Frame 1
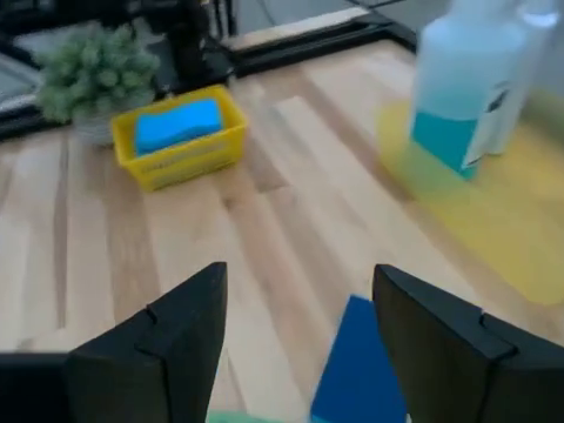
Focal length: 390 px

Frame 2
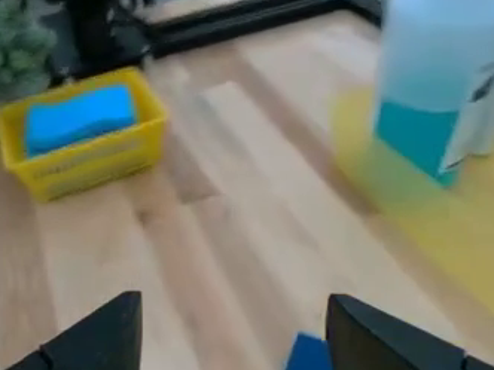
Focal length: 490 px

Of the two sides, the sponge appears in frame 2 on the left.
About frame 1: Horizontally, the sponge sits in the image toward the left.
